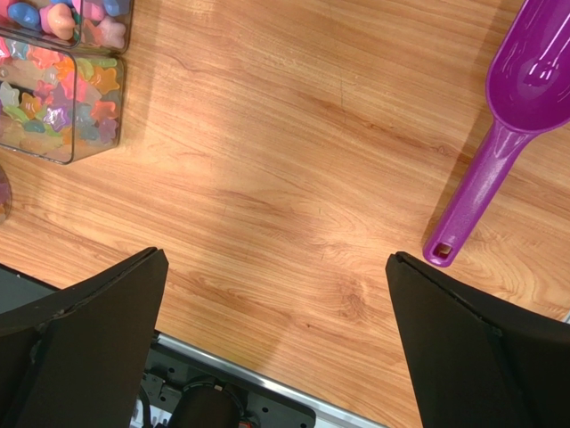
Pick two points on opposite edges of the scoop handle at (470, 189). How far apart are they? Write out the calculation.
Physical size ≈ 2.2 cm
Edges: (460, 183), (489, 202)
Size in the image = √((489 − 460)² + (202 − 183)²) = 35 px
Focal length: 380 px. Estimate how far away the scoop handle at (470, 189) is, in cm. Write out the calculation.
Depth = focal length × physical size ÷ size in the image = 380 × 2.2 ÷ 35 = 23.9 cm
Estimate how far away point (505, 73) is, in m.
0.240
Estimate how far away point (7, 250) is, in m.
0.388
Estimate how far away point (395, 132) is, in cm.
28.7
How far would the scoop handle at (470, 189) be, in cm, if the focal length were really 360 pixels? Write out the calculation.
Depth = focal length × physical size ÷ size in the image = 360 × 2.2 ÷ 35 = 22.6 cm
